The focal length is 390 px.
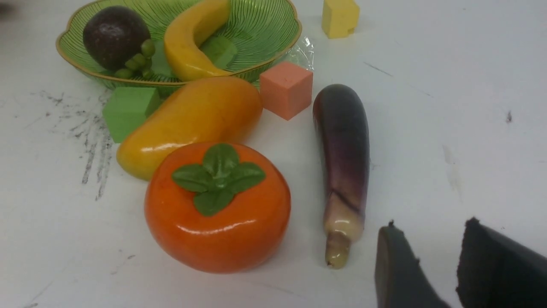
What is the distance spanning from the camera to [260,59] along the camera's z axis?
42.9 cm

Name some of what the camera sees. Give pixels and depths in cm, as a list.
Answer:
- yellow-orange mango (192, 124): 27.3 cm
- long dark purple toy eggplant (342, 141): 28.1 cm
- green leaf cap (218, 209): 20.8 cm

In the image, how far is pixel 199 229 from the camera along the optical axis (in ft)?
0.669

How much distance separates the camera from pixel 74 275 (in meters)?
0.243

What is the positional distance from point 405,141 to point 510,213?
0.099 meters

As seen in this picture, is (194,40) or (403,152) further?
(194,40)

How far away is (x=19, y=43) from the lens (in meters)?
0.472

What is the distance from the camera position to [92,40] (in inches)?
14.87

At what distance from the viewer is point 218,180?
0.223 metres

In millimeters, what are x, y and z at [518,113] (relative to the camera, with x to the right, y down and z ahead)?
(226, -45, 373)

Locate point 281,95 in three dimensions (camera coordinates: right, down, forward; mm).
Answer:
(0, -59, 346)

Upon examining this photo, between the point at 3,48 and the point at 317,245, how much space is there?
1.484 feet

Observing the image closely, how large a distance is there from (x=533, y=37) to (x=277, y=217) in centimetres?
46.2

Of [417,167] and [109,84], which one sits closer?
[417,167]

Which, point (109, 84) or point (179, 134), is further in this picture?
point (109, 84)

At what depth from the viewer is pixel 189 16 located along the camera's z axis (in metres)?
0.437

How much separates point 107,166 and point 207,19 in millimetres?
223

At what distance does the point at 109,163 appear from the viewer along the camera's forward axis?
31.8cm
